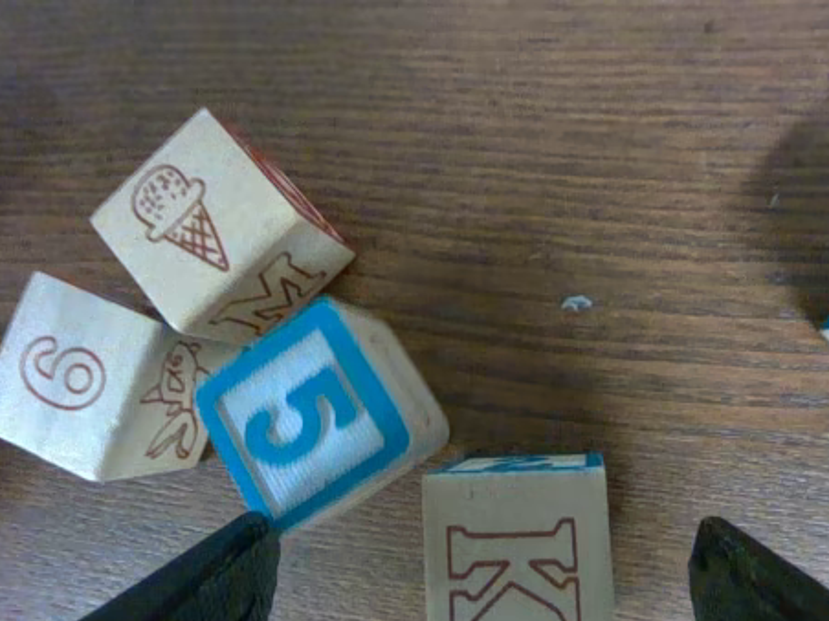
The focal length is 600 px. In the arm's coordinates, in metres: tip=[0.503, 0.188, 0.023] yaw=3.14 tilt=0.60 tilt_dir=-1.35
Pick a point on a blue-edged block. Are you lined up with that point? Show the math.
Blue-edged block: at (321, 411)
Spot straight below the gripper: (479, 546)
Error right in the picture ≈ -0.025 m
Error up in the picture ≈ 0.021 m
Picture right, in the arm's axes = (cos(yaw), sin(yaw)) = (cos(3.14), sin(3.14)) = (-1.000, 0.002)
Picture up, in the arm's axes = (-sin(yaw), cos(yaw)) = (-0.002, -1.000)
Move = error right × picture right + error up × picture up = -0.025 × (-1.000, 0.002) + 0.021 × (-0.002, -1.000) = (0.025, -0.021) m
New position = tip + move = (0.503, 0.188) + (0.025, -0.021) = (0.528, 0.167) m
Length of the move = √(0.025² + (-0.021)²) = 0.033 m
Lined up (within 0.02 m)? 0.033 ≥ 0.02, so no
